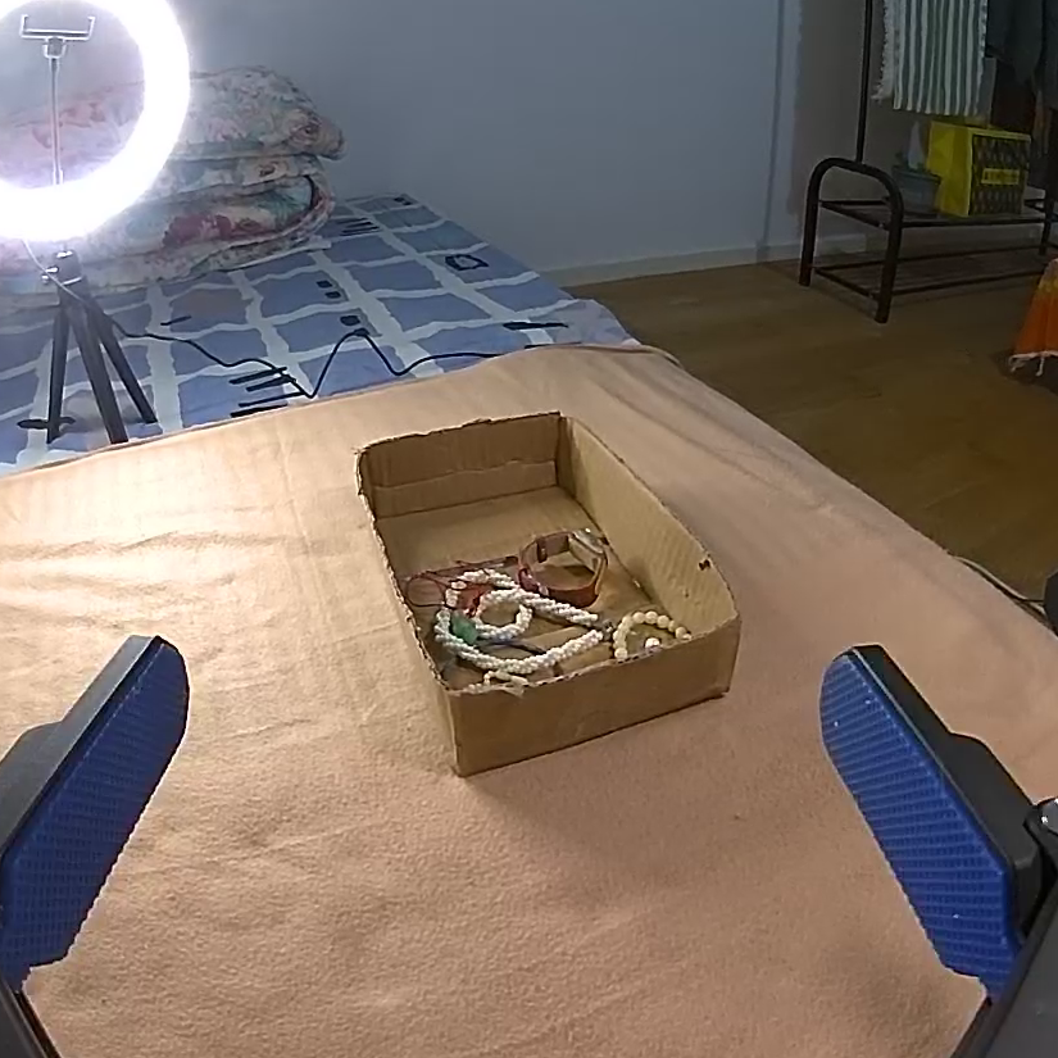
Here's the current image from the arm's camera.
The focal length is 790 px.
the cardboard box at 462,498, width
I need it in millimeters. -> Approximately 182 mm
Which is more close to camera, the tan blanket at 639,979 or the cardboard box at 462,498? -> The tan blanket
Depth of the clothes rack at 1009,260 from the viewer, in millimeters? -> Approximately 2383 mm
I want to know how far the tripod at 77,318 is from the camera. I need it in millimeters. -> Approximately 671 mm
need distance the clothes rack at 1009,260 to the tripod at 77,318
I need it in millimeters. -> Approximately 2874 mm
